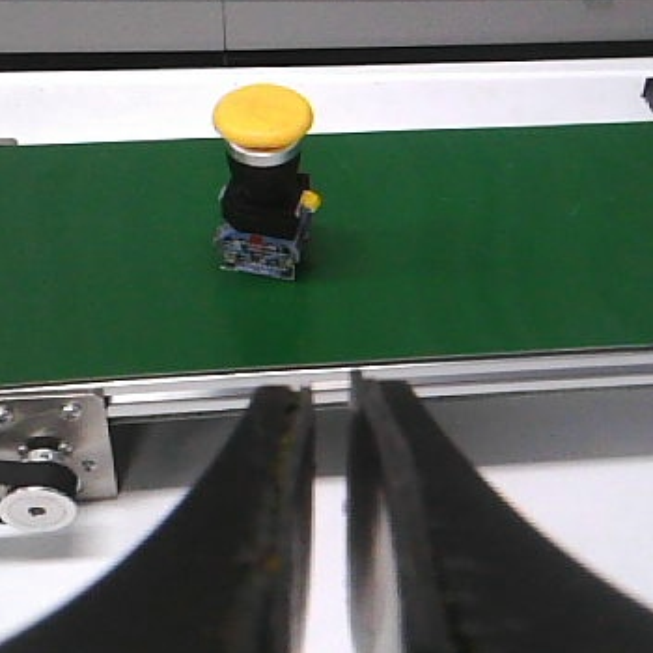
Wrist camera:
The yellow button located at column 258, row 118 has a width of 0.04 metres.
